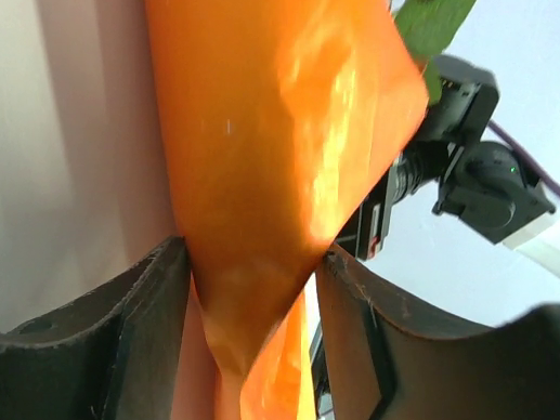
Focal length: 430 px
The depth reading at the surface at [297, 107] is 4.4 in.
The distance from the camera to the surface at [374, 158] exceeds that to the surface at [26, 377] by 3.5 in.
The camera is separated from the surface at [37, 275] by 4.6 in.
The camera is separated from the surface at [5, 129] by 4.1 in.
